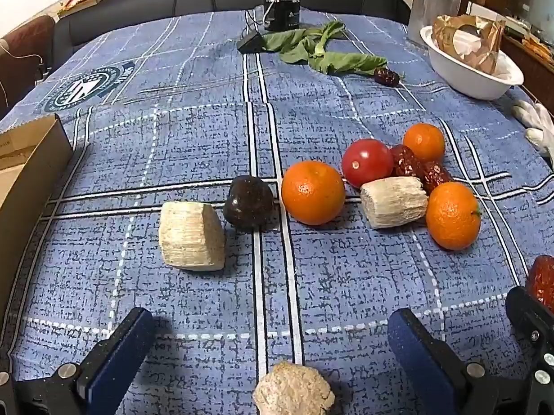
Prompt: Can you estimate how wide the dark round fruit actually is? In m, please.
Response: ~0.023 m.

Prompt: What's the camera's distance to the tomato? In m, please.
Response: ~0.139 m.

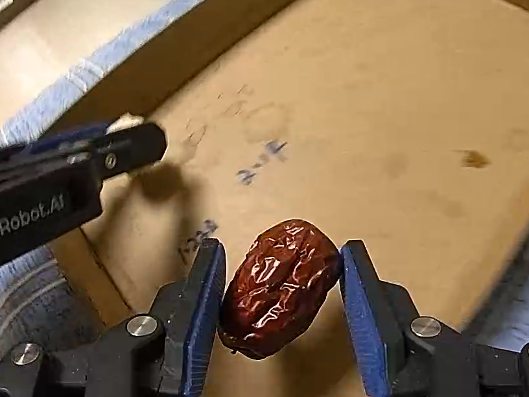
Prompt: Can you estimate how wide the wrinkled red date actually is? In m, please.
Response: ~0.026 m.

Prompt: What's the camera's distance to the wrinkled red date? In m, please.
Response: ~0.106 m.

